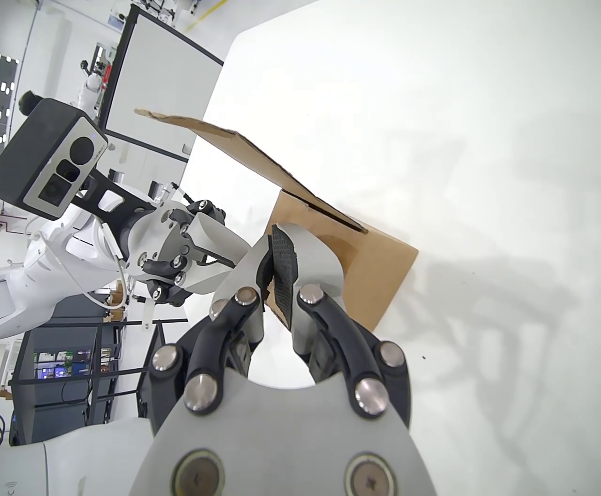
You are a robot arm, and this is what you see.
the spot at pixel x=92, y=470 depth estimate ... 10.6 inches
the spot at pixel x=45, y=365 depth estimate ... 112.1 inches
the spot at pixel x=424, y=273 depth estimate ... 6.4 inches
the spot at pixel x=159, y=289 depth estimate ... 6.7 inches
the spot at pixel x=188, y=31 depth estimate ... 141.0 inches
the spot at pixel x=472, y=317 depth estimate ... 5.4 inches
